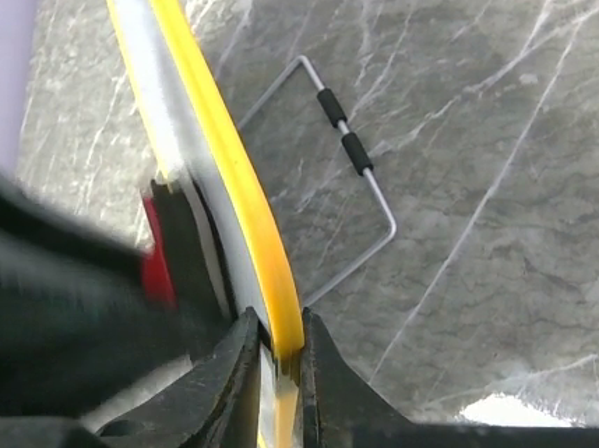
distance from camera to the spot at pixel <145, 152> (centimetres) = 51.9
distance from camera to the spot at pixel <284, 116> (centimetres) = 39.0
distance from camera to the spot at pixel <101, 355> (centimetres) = 17.1
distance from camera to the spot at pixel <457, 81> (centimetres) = 29.8
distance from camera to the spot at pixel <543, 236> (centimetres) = 25.7
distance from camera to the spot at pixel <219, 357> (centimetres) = 10.5
